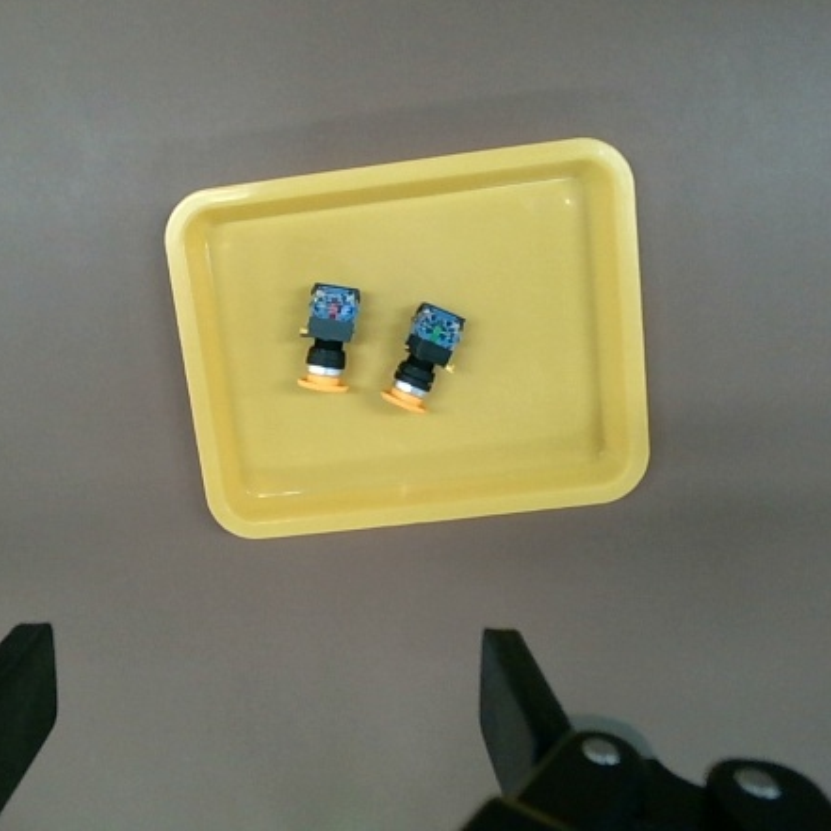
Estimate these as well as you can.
Tell the distance of the fingers tips to the tray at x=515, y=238. Use inches.
Answer:
17.3
